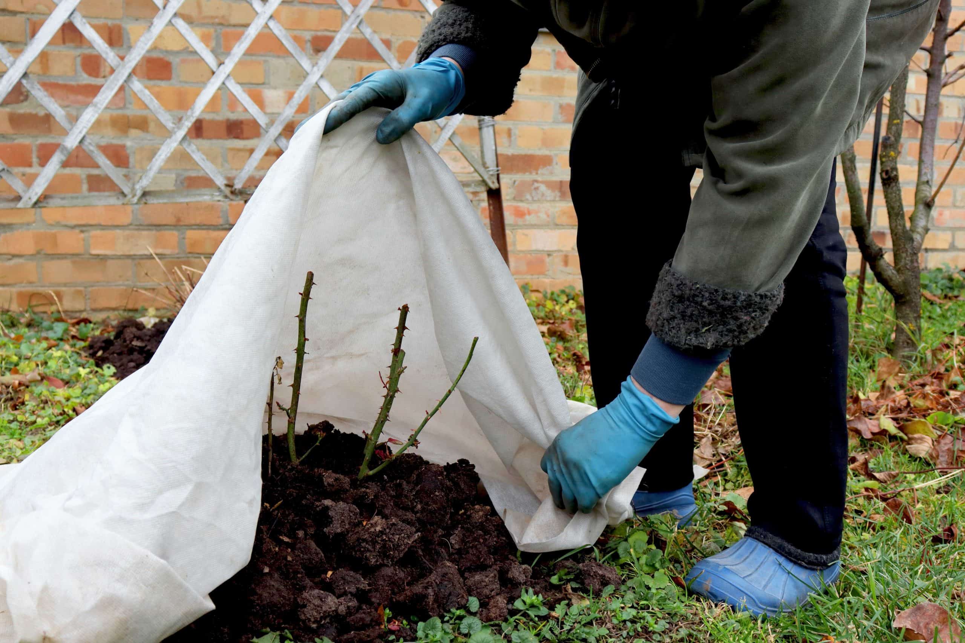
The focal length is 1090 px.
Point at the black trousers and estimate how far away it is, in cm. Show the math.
Location: (760, 369)
Edge pixels: (586, 114), (837, 554)
Size in pixels = √((837 − 586)² + (554 − 114)²) = 507 px
Actual size ≈ 77.3 cm
Distance from the camera = focal length × actual size ÷ size in pixels = 1090 × 77.3 ÷ 507 = 166.2 cm
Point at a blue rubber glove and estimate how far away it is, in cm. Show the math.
Location: (603, 448)
Edge pixels: (553, 495), (655, 401)
Size in pixels = √((655 − 553)² + (495 − 401)²) = 139 px
Actual size ≈ 20.0 cm
Distance from the camera = focal length × actual size ÷ size in pixels = 1090 × 20.0 ÷ 139 = 156.8 cm
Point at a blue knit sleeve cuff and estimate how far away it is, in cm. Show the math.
Location: (674, 371)
Edge pixels: (630, 373), (726, 357)
Size in pixels = √((726 − 630)² + (373 − 357)²) = 97 px
Actual size ≈ 13.7 cm
Distance from the camera = focal length × actual size ÷ size in pixels = 1090 × 13.7 ÷ 97 = 153.9 cm
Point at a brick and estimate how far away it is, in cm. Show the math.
Location: (83, 156)
Edge pixels: (37, 153), (129, 157)
Size in pixels = √((129 − 37)² + (157 − 153)²) = 92 px
Actual size ≈ 26.6 cm
Distance from the camera = focal length × actual size ÷ size in pixels = 1090 × 26.6 ÷ 92 = 315.2 cm
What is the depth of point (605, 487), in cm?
157.6
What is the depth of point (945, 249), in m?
3.80
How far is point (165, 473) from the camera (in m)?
1.31
